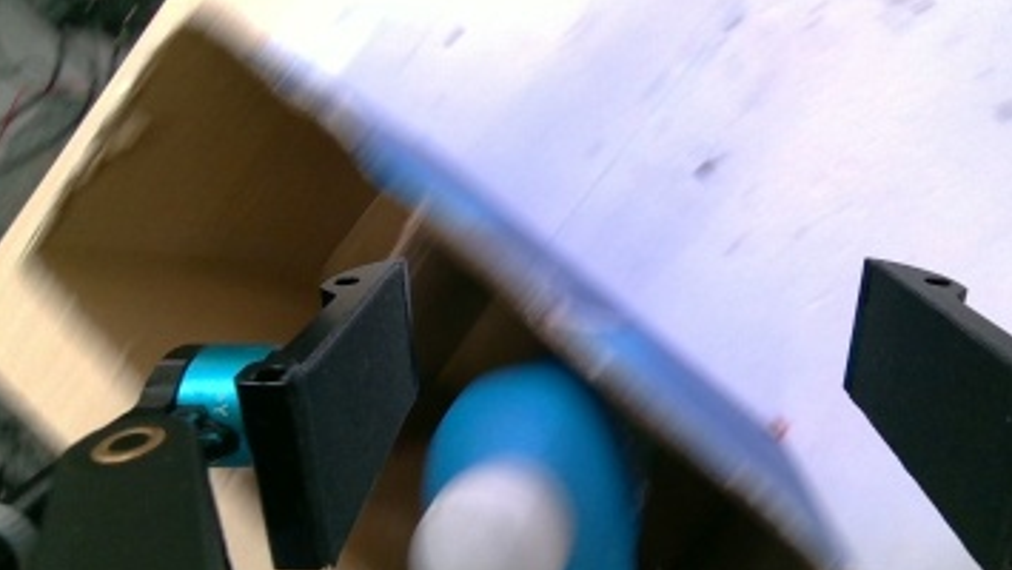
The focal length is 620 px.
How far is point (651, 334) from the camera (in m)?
0.32
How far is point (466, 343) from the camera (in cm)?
33.4
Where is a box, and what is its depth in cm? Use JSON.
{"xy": [249, 186], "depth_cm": 25.6}
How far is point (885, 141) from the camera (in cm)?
30.3
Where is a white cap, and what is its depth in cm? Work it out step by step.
Pixel: (491, 540)
Edges: (411, 544), (571, 544)
Apparent size = 571 - 411 = 160 px
True size ≈ 3.7 cm
Distance = focal length · true size / apparent size = 620 · 3.7 / 160 = 14.3 cm
